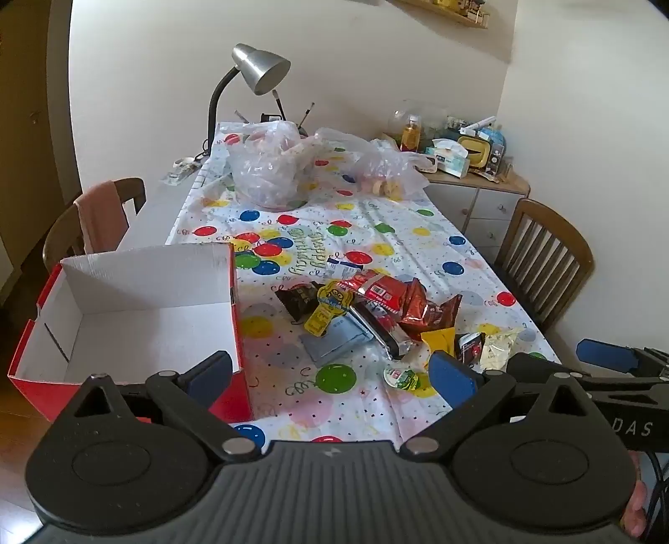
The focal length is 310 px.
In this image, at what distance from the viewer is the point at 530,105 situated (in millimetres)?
955

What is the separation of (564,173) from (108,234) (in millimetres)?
1509

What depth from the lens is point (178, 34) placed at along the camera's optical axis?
27.95 inches

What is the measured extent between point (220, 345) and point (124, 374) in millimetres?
138

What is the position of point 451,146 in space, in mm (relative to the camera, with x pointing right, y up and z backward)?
(429, 471, -990)

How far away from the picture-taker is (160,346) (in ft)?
1.203

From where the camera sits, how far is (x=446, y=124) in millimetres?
1105

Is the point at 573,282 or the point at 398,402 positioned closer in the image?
the point at 398,402

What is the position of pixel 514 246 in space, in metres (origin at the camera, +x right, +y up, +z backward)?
(0.763, 0.135, -1.145)

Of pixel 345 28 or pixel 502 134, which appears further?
pixel 502 134

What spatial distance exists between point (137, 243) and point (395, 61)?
3.440ft

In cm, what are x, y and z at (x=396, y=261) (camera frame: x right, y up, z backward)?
(12.2, 3.3, -58.4)

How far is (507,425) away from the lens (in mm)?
60

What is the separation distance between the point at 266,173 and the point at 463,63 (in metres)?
1.017

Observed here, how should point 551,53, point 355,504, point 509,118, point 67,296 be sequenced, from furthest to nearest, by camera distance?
1. point 509,118
2. point 551,53
3. point 67,296
4. point 355,504

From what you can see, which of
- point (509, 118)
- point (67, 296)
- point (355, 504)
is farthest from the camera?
point (509, 118)

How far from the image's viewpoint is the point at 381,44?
35.33 inches

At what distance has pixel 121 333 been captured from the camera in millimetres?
368

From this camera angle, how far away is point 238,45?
2.210 feet

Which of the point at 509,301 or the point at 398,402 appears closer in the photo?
the point at 398,402

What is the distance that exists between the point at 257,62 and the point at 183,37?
386mm

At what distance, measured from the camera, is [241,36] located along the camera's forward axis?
78.2cm

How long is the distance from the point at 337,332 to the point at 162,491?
1.218ft
